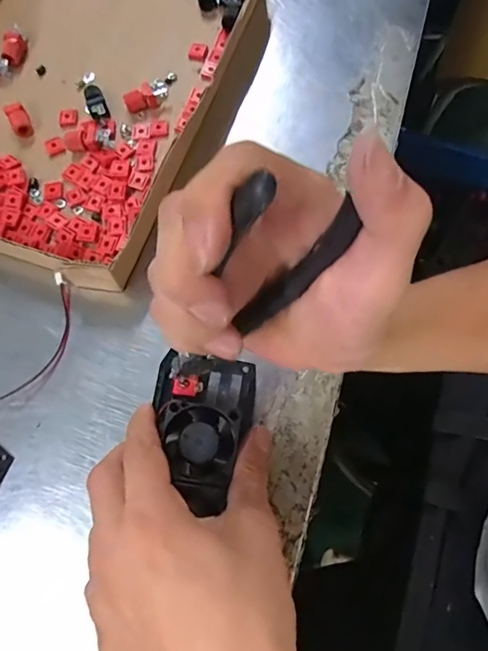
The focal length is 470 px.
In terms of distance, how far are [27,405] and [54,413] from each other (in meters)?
0.019

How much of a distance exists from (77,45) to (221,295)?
33.8 centimetres

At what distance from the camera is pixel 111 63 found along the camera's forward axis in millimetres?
375

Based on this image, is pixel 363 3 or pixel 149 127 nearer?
pixel 149 127

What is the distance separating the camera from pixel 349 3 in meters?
0.395

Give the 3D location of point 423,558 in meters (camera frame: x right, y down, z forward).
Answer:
(0.176, 0.229, 0.458)

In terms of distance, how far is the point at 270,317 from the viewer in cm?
20.7

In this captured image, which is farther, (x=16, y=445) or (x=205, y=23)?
(x=205, y=23)

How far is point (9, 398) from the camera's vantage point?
11.74 inches

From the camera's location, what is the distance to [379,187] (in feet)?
0.439

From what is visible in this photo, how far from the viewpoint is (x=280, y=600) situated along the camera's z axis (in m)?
0.187

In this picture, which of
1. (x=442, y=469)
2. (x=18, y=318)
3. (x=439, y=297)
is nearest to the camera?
(x=439, y=297)

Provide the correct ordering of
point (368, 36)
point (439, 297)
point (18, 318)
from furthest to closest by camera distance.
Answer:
point (368, 36)
point (18, 318)
point (439, 297)

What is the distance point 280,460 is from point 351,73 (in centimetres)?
30.1

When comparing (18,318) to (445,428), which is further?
(445,428)

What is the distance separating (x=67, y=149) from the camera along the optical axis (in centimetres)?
34.9

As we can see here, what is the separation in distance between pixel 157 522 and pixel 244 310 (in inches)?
3.79

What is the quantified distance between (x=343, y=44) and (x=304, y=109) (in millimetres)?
73

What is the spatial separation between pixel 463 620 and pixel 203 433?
370 mm

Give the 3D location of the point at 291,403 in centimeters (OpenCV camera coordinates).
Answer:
(2.9, 4.8, 28.7)

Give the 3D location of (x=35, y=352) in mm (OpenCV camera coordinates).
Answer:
(-138, 18, 310)

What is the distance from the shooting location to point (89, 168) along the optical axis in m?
0.340

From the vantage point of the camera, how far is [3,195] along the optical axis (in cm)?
33.3
